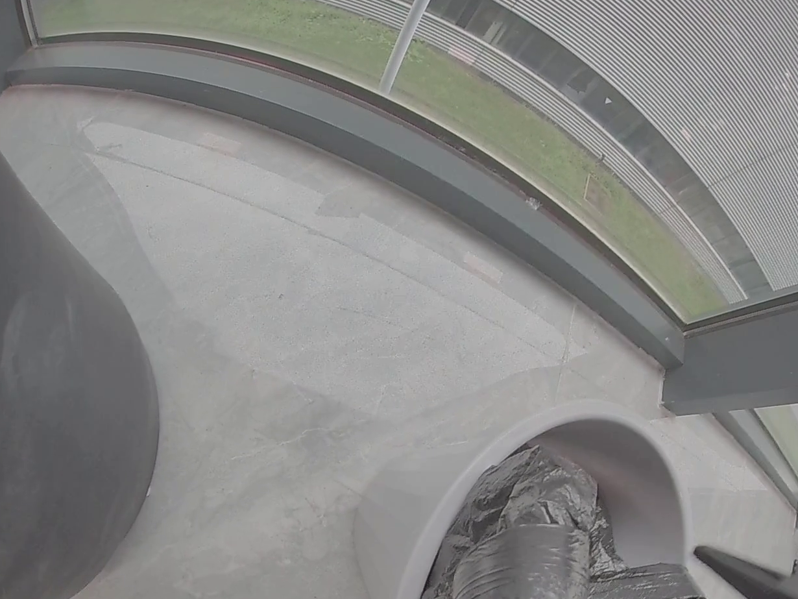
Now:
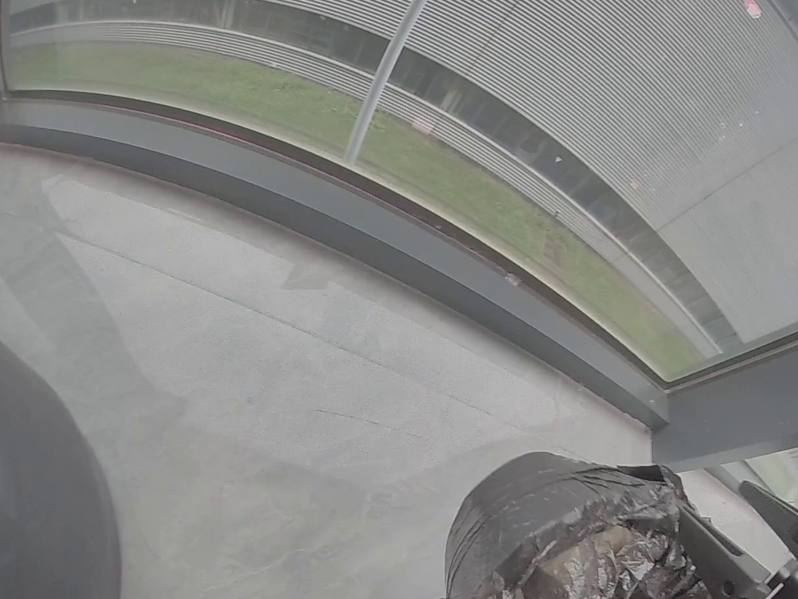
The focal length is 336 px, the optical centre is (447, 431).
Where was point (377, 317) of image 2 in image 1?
[401, 230]
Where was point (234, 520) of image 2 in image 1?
[261, 399]
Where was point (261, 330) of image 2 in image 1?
[293, 237]
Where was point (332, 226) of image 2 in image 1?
[362, 145]
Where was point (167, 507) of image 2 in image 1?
[203, 386]
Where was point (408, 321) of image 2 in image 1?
[430, 236]
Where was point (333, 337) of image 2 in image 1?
[359, 245]
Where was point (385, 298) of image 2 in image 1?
[409, 214]
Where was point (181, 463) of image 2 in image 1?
[217, 348]
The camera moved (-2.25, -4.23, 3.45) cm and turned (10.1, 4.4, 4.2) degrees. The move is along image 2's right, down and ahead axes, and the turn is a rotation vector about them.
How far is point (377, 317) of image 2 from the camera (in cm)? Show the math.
In image 1: (401, 230)
Lens distortion: too large to triangulate
Estimated depth ~ 38.4 cm
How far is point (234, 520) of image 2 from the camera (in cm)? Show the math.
In image 1: (261, 399)
Lens distortion: too large to triangulate
Estimated depth ~ 26.2 cm
